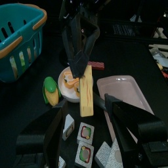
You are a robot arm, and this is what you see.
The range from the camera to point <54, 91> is 0.312 m.
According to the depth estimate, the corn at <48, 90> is 0.309 m from the camera.
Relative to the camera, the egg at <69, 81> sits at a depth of 0.347 m.
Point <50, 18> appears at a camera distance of 0.601 m.
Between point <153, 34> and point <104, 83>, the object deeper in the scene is point <153, 34>.
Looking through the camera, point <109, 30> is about 0.577 m away.
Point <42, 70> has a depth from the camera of 0.399 m.
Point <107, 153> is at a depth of 0.234 m.
